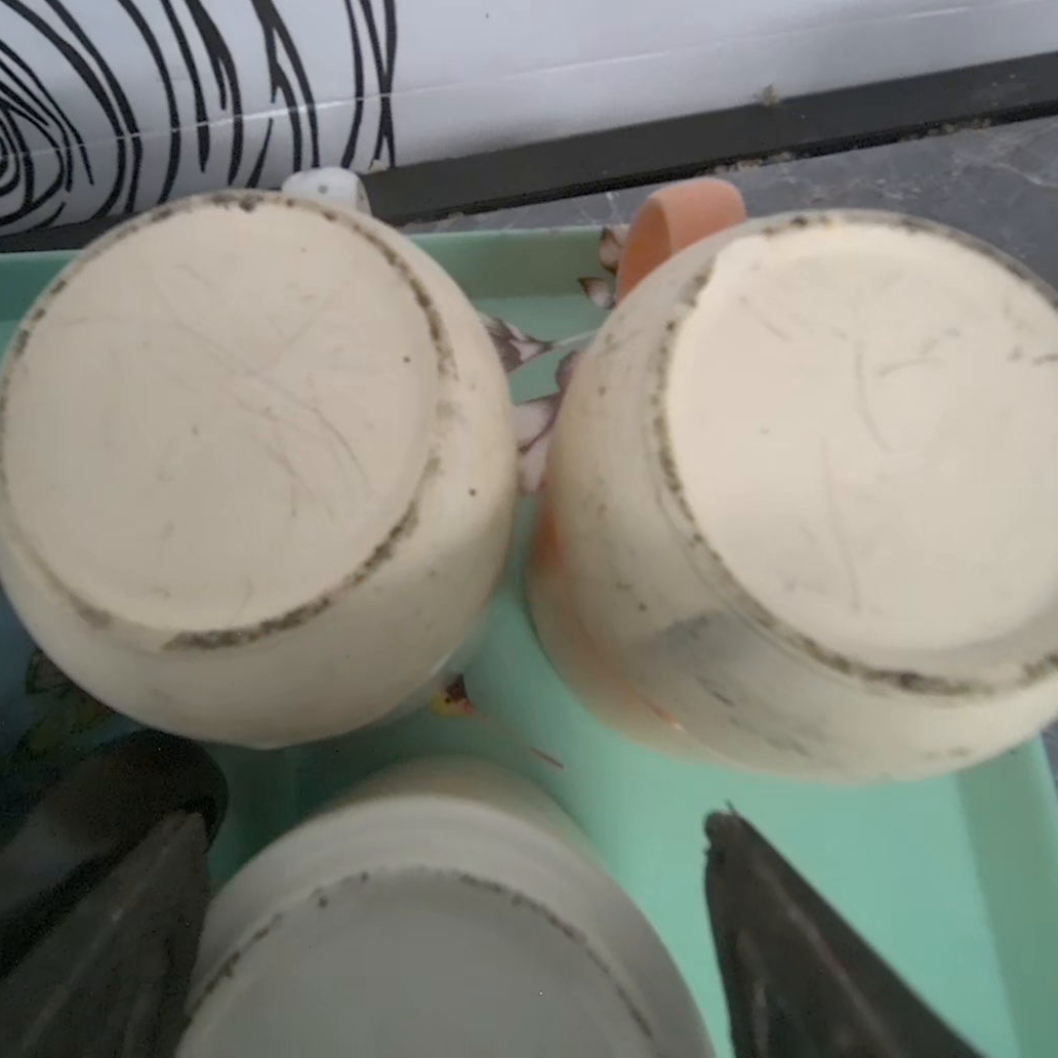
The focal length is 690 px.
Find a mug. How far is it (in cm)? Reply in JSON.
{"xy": [837, 568], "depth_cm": 9.1}
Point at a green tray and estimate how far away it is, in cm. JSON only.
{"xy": [939, 863], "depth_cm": 16.3}
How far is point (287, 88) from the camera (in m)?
0.228
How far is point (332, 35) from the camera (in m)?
0.215
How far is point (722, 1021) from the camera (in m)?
0.154
